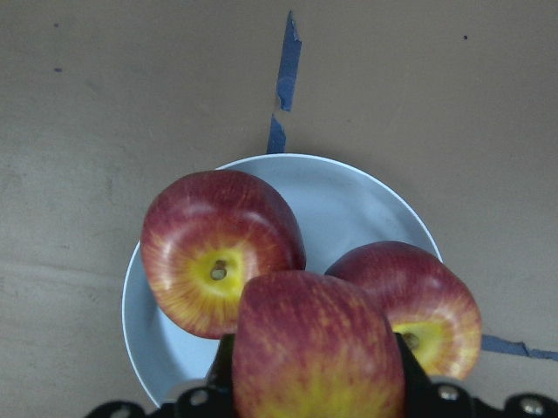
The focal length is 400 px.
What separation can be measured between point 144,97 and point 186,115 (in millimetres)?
25

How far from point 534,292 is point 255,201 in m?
0.185

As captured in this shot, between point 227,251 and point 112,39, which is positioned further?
point 112,39

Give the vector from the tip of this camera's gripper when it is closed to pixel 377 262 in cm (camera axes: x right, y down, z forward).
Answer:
(3.1, -3.5, 2.1)

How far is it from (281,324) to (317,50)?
0.530 ft

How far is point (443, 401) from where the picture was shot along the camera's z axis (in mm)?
106

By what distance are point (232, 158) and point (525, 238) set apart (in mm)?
178

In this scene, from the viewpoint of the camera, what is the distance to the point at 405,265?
17.7cm

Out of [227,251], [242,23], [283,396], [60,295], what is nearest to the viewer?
[283,396]

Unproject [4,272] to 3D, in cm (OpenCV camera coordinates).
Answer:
(-16.7, 3.9, 23.9)

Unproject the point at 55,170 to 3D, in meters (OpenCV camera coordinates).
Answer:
(-0.131, -0.021, 0.230)

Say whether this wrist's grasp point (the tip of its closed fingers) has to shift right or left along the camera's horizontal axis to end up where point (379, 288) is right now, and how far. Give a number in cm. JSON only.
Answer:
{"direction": "right", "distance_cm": 3.0}

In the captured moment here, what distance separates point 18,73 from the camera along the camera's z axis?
222mm

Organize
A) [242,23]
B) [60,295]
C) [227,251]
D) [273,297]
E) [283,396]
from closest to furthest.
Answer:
[283,396] → [273,297] → [227,251] → [242,23] → [60,295]

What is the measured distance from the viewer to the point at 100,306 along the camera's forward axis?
0.242 metres

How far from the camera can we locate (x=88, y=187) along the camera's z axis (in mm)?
232

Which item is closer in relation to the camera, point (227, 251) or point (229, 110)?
point (227, 251)

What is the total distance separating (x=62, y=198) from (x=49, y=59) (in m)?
0.077

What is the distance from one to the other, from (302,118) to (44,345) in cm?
20.8

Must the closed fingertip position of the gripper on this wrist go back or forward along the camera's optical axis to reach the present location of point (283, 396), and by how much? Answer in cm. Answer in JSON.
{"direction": "back", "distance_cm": 5.6}

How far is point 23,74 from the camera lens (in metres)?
0.222

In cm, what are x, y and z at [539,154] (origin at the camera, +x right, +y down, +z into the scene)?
(14.6, -3.0, 23.0)

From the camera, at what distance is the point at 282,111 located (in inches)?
8.88

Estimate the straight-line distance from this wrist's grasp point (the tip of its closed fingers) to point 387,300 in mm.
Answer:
40

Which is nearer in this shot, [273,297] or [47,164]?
[273,297]

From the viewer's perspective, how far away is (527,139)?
0.229 meters

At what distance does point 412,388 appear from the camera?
0.365 ft
